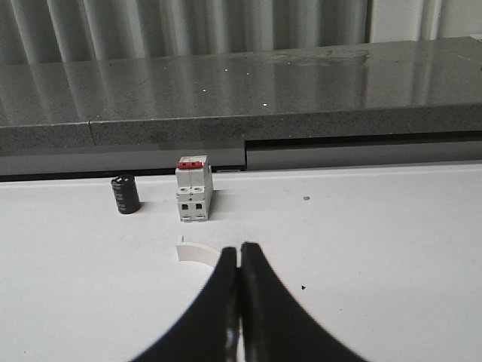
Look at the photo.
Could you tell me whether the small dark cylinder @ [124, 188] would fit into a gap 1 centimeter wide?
No.
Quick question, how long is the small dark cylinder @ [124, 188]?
5.2 centimeters.
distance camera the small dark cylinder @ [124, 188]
48.0 centimeters.
